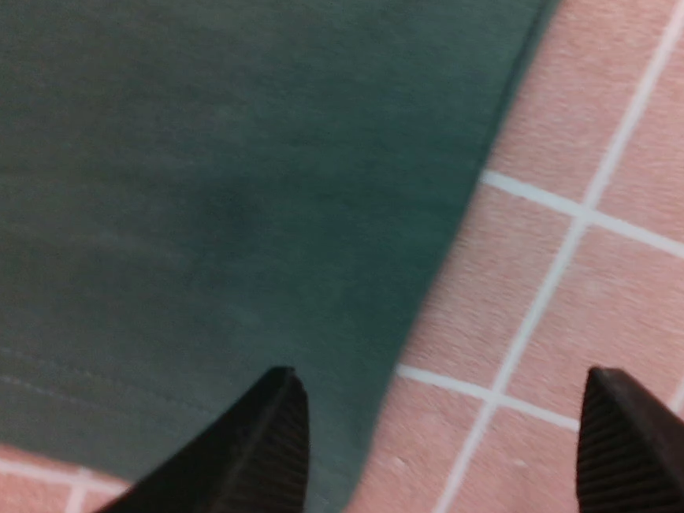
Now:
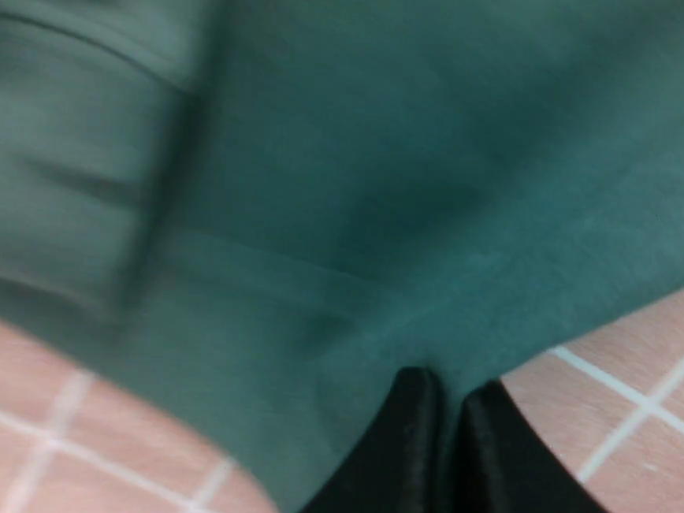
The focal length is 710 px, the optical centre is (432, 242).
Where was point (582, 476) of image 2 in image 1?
[449, 492]
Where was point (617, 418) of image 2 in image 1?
[468, 418]
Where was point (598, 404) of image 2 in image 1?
[441, 409]
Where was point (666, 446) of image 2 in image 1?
[527, 436]
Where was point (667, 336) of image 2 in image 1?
[486, 320]
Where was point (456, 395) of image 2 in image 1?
on the gripper
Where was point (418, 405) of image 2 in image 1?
on the gripper
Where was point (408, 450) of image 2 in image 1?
on the gripper
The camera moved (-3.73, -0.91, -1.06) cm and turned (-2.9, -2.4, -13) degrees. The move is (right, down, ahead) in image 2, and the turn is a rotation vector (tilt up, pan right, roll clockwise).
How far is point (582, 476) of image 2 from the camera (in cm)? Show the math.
Match in image 1: (449, 492)
Lens distortion: small
Corrected for the turn = (449, 492) rotated by (2.9, 2.4, 13) degrees = (426, 453)
Shift in x = 426 − 582 = -156 px
Pixels from centre = 426 − 432 = -6 px
Depth = (focal length × move right − pixels from centre × move ahead) ÷ shift = (710 × (-3.73) − (-6) × (-1.06)) ÷ (-156) = (-2648.3 − 6.36) ÷ (-156) = -2654.66 ÷ (-156) = 17.0 cm
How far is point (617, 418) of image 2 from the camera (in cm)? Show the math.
Match in image 1: (468, 418)
Lens distortion: small
Corrected for the turn = (468, 418) rotated by (2.9, 2.4, 13) degrees = (461, 388)
Shift in x = 461 − 617 = -156 px
Pixels from centre = 461 − 432 = 29 px
Depth = (focal length × move right − pixels from centre × move ahead) ÷ shift = (710 × (-3.73) − 29 × (-1.06)) ÷ (-156) = (-2648.3 − (-30.74)) ÷ (-156) = -2617.56 ÷ (-156) = 16.8 cm
